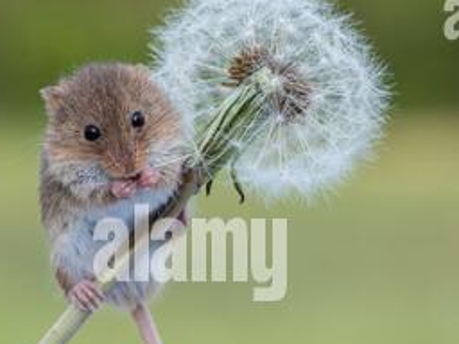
How wide should I open the fingers to get around the white dandelion seed? Tell me briefly.
Answer:
The white dandelion seed: about 1.8 in.
How far is it from the harvest mouse at [110, 181] over to the white dandelion seed at [271, 83]? Tell me briefly.
Answer:
Straight line: 1.5 in.
Work out how far the white dandelion seed is from the camera's viewpoint. Tell me briefly.
Answer:
Maybe 16.1 in.
